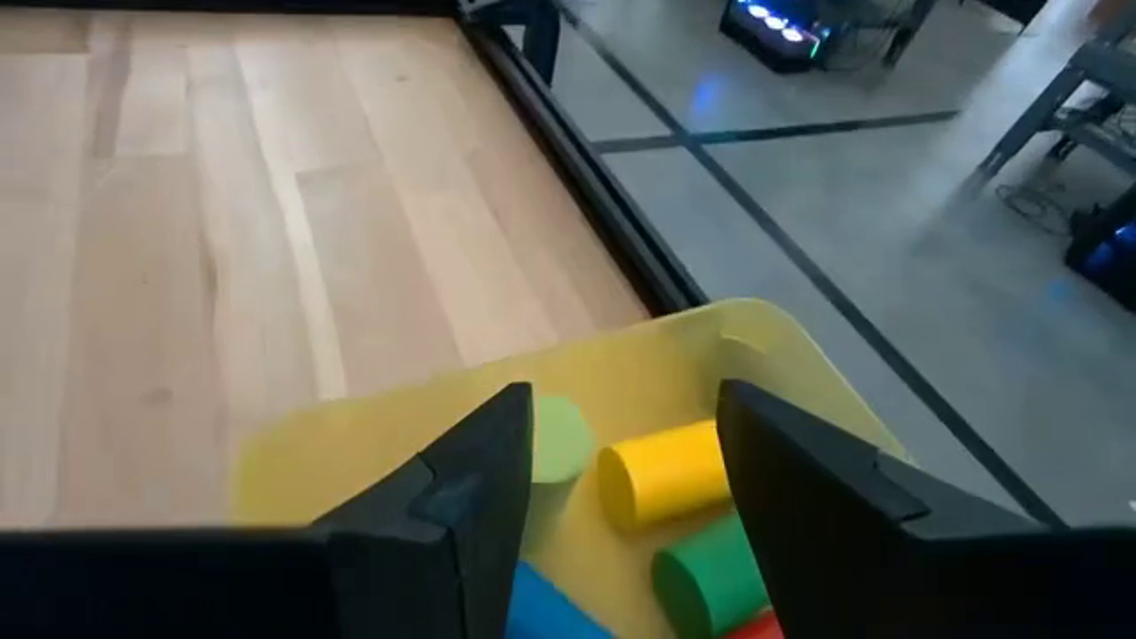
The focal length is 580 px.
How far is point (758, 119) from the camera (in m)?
2.49
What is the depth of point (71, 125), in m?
0.30
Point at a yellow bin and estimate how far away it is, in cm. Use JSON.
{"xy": [355, 444], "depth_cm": 16.6}
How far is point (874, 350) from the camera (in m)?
1.65
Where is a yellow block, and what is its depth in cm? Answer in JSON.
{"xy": [661, 476], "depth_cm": 20.7}
